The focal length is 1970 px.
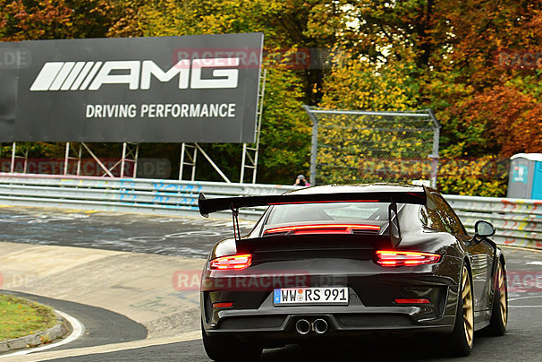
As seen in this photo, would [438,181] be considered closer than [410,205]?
No

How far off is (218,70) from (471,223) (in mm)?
18718

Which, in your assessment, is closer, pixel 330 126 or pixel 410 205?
pixel 410 205

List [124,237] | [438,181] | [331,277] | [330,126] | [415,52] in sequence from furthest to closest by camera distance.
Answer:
[415,52] > [438,181] > [330,126] > [124,237] > [331,277]

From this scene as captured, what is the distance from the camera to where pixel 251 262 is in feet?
46.6

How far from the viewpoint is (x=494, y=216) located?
43.1m

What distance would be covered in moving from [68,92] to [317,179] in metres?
15.8

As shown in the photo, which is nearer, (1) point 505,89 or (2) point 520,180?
(2) point 520,180

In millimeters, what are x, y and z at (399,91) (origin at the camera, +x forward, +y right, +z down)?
(69602, 4522, -3135)

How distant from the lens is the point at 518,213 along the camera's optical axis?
41.8 m

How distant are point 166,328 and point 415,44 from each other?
175 ft

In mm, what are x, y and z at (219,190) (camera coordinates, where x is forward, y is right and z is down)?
(54056, -1408, 257)

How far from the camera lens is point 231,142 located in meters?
59.4

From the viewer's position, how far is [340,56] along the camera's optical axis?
77539 millimetres

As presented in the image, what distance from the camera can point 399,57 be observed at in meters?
77.2

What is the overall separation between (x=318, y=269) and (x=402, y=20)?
64.2 meters

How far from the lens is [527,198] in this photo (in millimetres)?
47467

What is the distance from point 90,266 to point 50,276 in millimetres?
1048

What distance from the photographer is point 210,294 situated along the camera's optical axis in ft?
47.6

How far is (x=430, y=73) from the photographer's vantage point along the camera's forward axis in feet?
244

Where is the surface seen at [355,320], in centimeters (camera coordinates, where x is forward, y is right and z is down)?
(1369, 59, 96)

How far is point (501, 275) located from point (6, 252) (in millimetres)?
22808

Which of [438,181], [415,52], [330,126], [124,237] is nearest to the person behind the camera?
[124,237]
